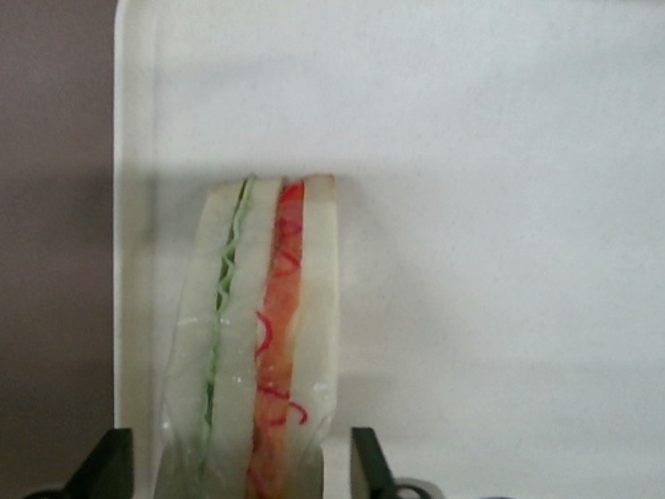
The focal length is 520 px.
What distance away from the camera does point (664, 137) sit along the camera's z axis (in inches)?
7.27

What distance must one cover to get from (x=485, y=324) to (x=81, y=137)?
0.173 m

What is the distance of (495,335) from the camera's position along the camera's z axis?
20.5 centimetres

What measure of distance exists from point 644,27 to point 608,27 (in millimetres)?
12

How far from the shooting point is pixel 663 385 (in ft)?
0.678

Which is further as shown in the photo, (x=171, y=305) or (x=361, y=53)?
(x=171, y=305)

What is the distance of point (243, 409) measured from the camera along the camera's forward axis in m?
0.140

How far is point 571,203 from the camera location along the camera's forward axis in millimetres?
191

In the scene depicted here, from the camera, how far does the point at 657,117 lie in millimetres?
183

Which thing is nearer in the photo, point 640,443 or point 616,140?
point 616,140

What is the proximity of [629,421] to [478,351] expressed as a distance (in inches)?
2.66

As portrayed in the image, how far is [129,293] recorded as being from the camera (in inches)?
7.96

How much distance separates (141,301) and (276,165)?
0.256 ft

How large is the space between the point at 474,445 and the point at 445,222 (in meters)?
0.095

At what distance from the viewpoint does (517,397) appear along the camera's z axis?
0.210 m

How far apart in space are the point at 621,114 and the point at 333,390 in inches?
5.46

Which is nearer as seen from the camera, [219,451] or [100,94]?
[219,451]

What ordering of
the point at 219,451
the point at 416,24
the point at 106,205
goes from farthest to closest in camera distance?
the point at 106,205 → the point at 416,24 → the point at 219,451

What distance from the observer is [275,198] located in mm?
181

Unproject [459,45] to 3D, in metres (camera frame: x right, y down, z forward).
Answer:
(0.044, -0.071, 0.180)

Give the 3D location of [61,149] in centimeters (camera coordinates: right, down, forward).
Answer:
(-10.7, -3.9, 19.7)

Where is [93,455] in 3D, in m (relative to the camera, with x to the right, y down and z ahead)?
(-0.060, 0.052, 0.127)

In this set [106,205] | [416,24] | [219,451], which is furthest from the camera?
[106,205]
